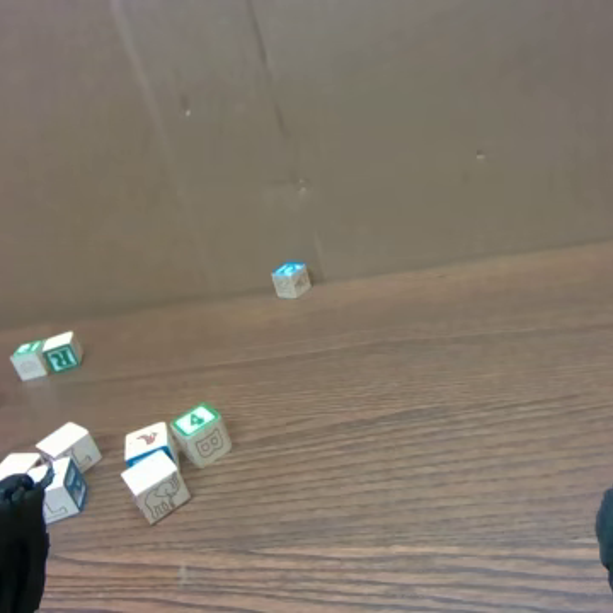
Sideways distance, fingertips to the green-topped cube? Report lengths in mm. 96 millimeters left
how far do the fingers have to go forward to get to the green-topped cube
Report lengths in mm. approx. 241 millimeters
